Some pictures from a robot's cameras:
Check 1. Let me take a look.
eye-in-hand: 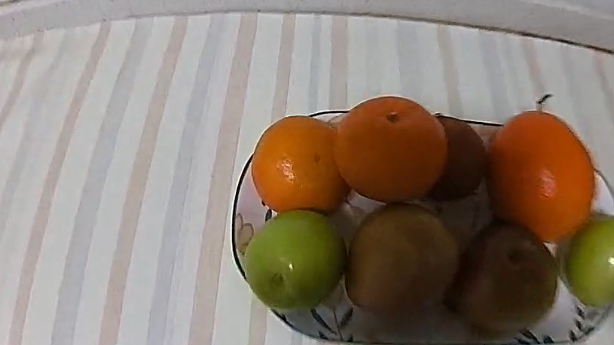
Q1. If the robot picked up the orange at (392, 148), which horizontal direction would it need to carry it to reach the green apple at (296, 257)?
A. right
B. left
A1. B

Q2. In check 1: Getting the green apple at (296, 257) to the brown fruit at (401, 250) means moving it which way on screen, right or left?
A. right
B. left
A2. A

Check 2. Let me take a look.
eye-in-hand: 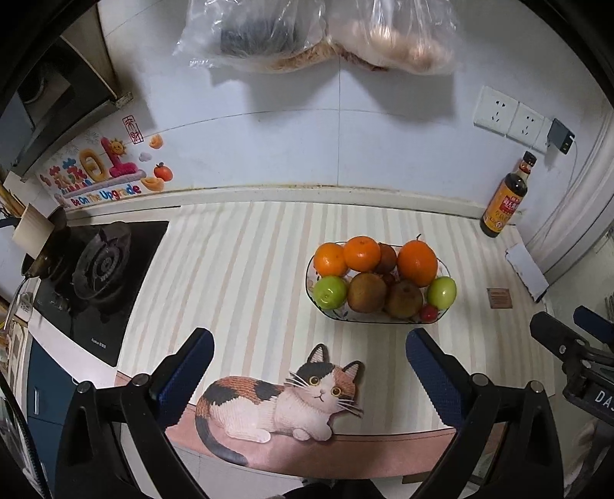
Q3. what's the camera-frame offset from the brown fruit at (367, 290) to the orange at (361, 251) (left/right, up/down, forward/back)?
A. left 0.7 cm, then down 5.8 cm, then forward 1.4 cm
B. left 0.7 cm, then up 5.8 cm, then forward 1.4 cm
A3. B

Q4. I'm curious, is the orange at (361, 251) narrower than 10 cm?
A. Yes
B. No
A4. A

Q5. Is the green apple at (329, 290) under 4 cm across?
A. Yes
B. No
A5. B

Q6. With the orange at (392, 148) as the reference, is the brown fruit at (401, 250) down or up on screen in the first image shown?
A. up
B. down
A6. B

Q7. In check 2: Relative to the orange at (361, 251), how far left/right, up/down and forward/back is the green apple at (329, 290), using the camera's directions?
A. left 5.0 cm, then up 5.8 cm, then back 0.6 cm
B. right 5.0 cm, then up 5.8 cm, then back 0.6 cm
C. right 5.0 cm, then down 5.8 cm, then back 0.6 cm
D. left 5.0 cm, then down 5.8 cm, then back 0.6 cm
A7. D

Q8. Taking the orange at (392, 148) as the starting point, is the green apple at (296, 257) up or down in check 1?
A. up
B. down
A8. B

